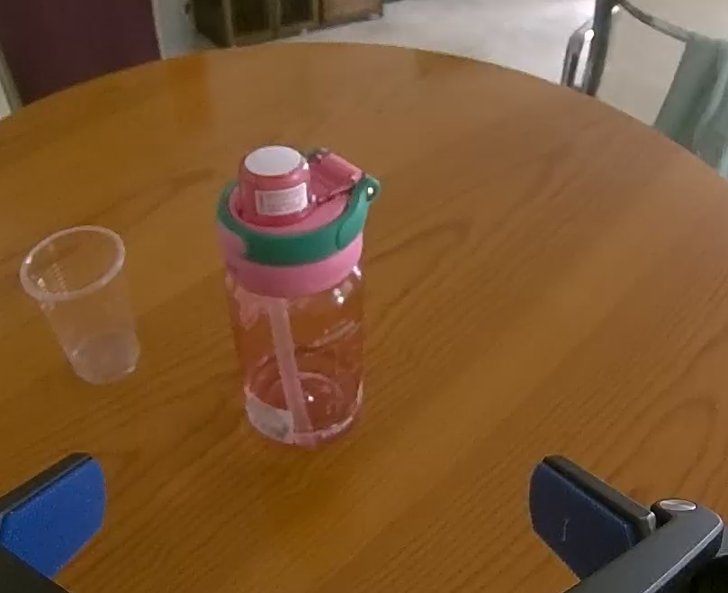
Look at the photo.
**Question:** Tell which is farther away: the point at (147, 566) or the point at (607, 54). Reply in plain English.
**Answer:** Checking the point at (147, 566) against the point at (607, 54), the farther from the camera turns out to be the point at (607, 54).

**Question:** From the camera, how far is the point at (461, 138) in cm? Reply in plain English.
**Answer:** The z-distance from the camera to the point at (461, 138) is 68.1 cm.

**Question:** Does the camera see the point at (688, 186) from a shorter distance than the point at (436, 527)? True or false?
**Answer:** False.

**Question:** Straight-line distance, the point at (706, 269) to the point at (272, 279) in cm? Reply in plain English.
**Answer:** Taking depth into account, the point at (706, 269) and the point at (272, 279) are 41.5 cm apart.

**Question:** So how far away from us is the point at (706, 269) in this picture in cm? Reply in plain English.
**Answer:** The point at (706, 269) lies at roughly 53.5 cm from the camera.

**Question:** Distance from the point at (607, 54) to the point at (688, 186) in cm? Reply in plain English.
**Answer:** The point at (688, 186) and the point at (607, 54) are 59.1 cm apart.

